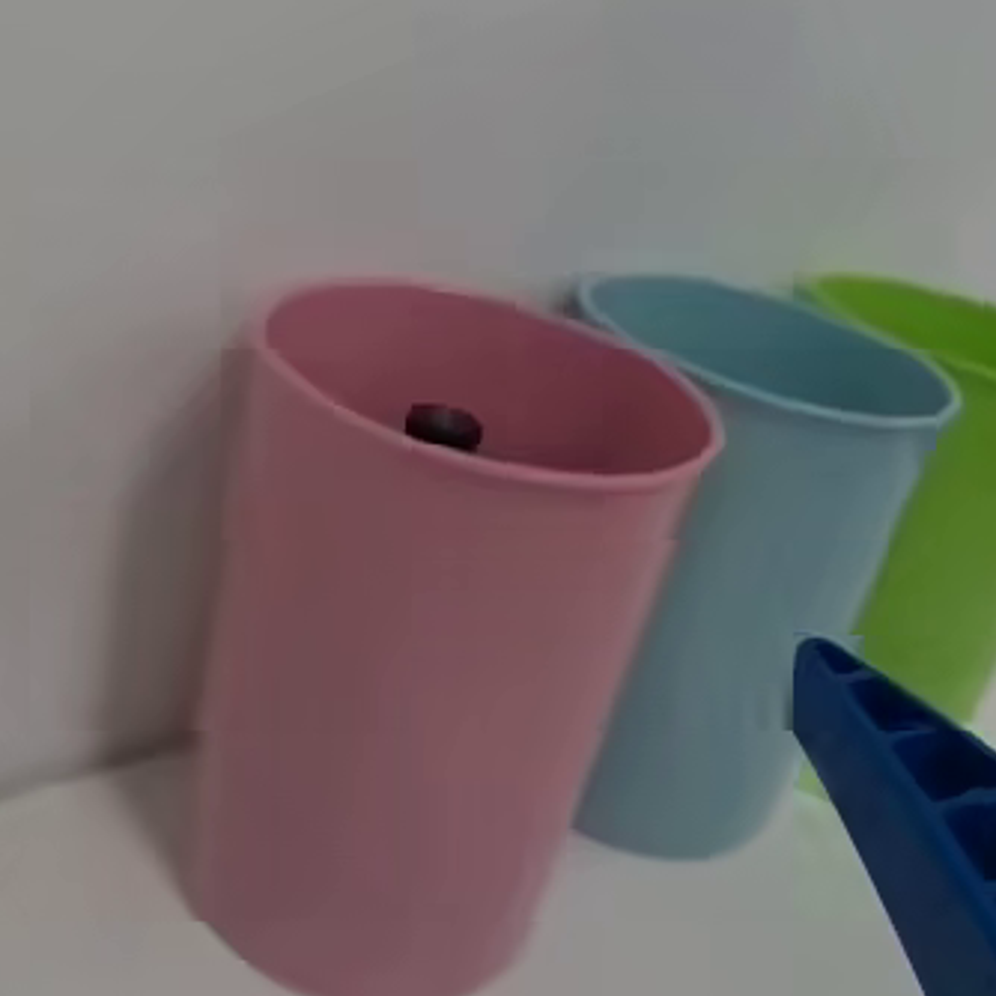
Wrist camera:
**Question:** how wide would u say the pink bin is
Use centimetres. Leave out the unit.
**Answer:** 14.1

**Question:** how long the pink bin in real life
Use centimetres. Leave out the unit.
**Answer:** 26.1

**Question:** How far does the camera sit from the pink bin (centimetres)? Leave out the unit.
**Answer:** 36.4

